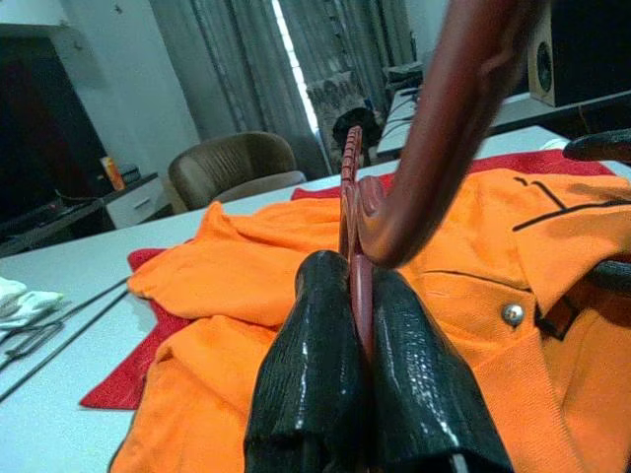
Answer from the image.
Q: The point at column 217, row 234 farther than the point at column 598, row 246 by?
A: 14.2 inches.
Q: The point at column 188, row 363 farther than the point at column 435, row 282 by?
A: 1.9 inches.
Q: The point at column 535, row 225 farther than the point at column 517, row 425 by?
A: 3.1 inches.
